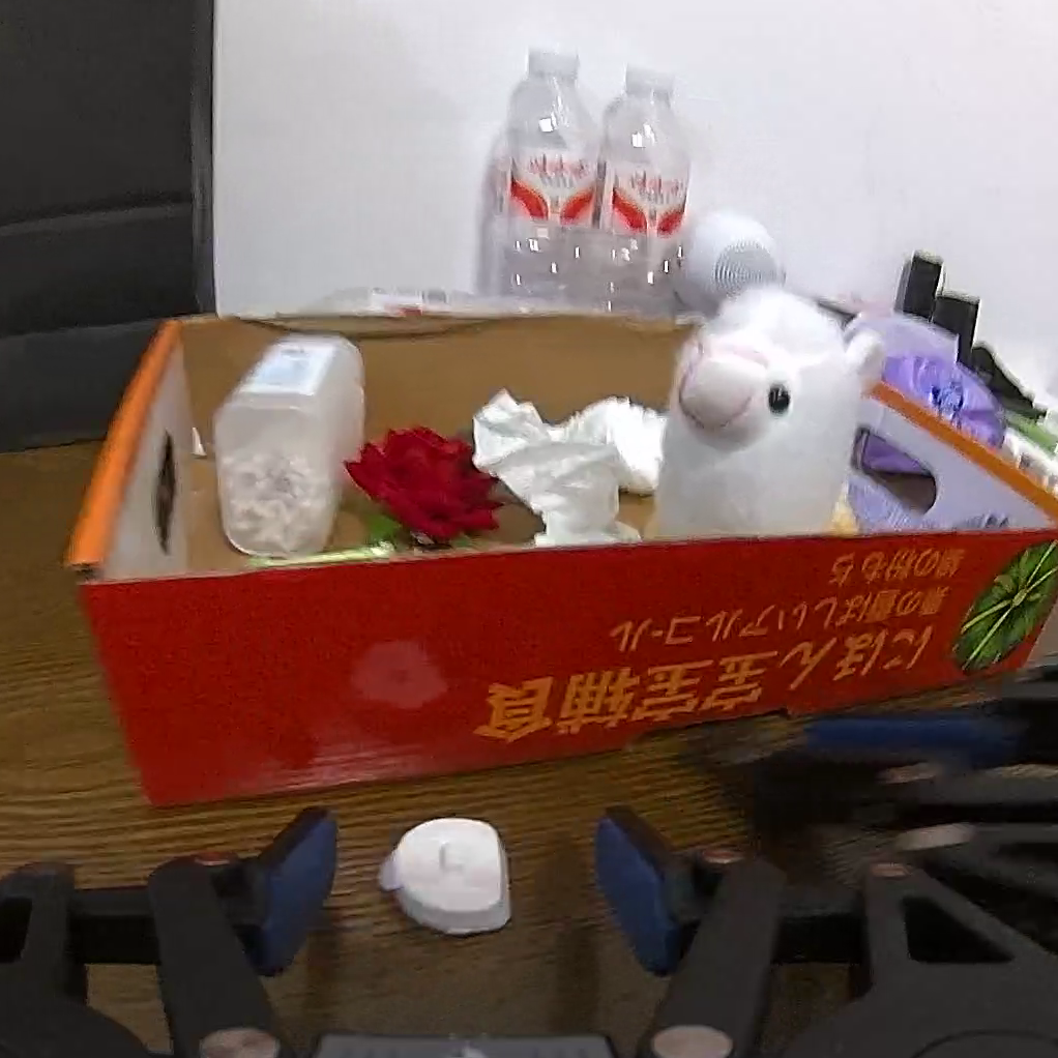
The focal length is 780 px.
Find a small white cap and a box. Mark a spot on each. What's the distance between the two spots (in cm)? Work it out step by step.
Small white cap: at (446, 871), depth ≈ 16.3 cm
Box: at (251, 679), depth ≈ 15.9 cm
Difference in the image plane ≈ 5.9 cm
Depth difference = 16.3 - 15.9 = 0.4 cm
Distance = sqrt(difference in the image plane^2 + depth difference^2) = sqrt(5.9^2 + 0.4^2) = 5.9 cm
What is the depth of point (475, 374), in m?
0.36
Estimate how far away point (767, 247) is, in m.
0.45
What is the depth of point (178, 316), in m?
0.35
